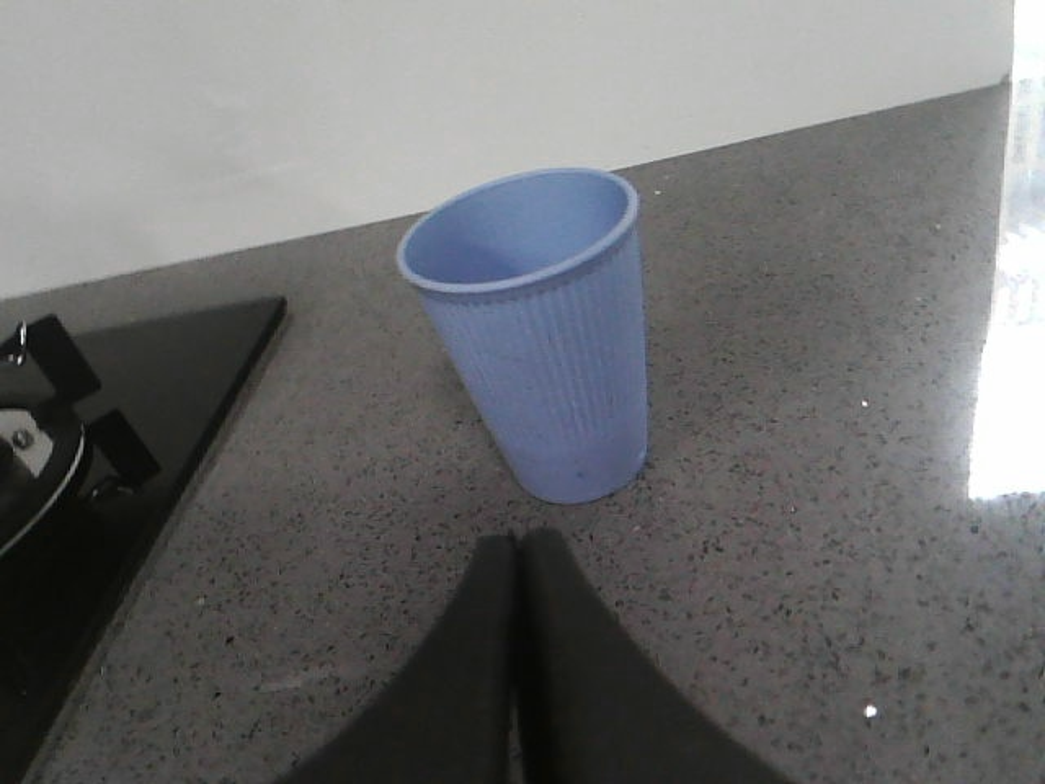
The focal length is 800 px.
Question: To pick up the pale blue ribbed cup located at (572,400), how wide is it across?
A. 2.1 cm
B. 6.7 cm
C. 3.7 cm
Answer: B

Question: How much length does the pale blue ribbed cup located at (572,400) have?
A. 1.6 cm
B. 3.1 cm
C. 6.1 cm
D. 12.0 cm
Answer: D

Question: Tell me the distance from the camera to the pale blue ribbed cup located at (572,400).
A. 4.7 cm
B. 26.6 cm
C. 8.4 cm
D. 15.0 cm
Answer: B

